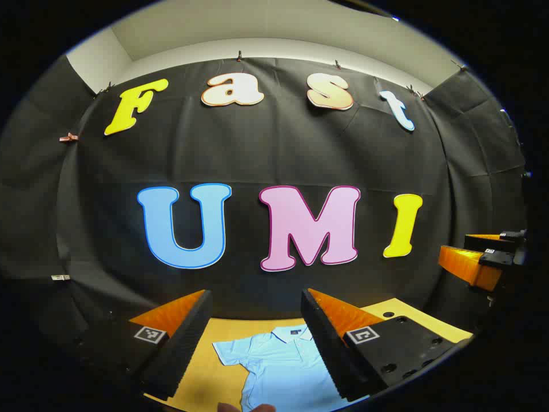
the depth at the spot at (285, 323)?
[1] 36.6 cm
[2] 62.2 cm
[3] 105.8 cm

2

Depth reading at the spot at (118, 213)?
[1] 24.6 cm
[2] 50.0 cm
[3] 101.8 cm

2

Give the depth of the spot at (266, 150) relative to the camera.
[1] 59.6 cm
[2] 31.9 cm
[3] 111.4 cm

1

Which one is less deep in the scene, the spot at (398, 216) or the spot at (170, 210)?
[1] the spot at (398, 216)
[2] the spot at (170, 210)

2

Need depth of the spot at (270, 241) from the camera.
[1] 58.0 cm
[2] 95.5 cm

1

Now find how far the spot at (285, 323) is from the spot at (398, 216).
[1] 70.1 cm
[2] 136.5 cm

1

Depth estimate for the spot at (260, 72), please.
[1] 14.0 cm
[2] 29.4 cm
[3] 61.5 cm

3

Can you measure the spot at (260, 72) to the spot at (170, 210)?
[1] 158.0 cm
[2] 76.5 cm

2

